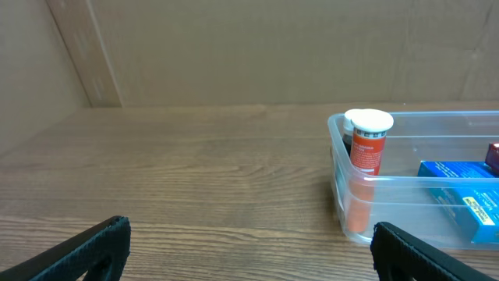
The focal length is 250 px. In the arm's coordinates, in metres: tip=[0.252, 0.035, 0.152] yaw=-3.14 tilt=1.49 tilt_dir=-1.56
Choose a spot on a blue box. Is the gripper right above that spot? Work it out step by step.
Blue box: at (475, 218)
Going straight down, the gripper lands: below the picture
Offset right in the picture: about 0.213 m
Offset up in the picture: about 0.108 m
Picture right, in the arm's axes = (cos(yaw), sin(yaw)) = (cos(-3.14), sin(-3.14)) = (-1.000, -0.002)
Picture up, in the arm's axes = (-sin(yaw), cos(yaw)) = (0.002, -1.000)
Move = offset right * picture right + offset up * picture up = 0.213 * (-1.000, -0.002) + 0.108 * (0.002, -1.000) = (-0.213, -0.108) m
Goal = tip + move = (0.252, 0.035) + (-0.213, -0.108) = (0.039, -0.073) m
Distance to move = sqrt((-0.213)^2 + (-0.108)^2) = 0.239 m
Lined up (within 0.02 m)? 0.239 >= 0.02, so no
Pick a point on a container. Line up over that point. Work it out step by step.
Container: at (444, 136)
Going straight down, the gripper lands: below the picture
Offset right in the picture: about 0.245 m
Offset up in the picture: about 0.218 m
Picture right, in the arm's axes = (cos(yaw), sin(yaw)) = (cos(-3.14), sin(-3.14)) = (-1.000, -0.002)
Picture up, in the arm's axes = (-sin(yaw), cos(yaw)) = (0.002, -1.000)
Move = offset right * picture right + offset up * picture up = 0.245 * (-1.000, -0.002) + 0.218 * (0.002, -1.000) = (-0.245, -0.218) m
Goal = tip + move = (0.252, 0.035) + (-0.245, -0.218) = (0.007, -0.183) m
Distance to move = sqrt((-0.245)^2 + (-0.218)^2) = 0.328 m
Lined up before the move (within 0.02 m)? 0.328 >= 0.02, so no
